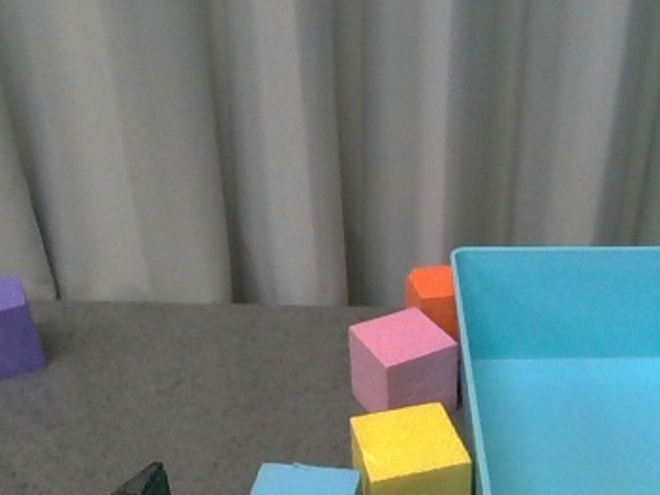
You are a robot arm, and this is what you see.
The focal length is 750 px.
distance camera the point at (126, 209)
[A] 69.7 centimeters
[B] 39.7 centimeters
A
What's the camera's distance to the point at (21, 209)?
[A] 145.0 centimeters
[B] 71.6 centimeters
B
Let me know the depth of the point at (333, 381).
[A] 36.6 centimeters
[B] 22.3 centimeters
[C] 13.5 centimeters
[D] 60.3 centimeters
D
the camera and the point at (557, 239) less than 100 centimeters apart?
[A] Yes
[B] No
A
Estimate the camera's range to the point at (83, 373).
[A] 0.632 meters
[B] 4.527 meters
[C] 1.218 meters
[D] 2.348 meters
A
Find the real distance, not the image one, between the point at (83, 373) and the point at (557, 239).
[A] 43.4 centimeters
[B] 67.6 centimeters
A
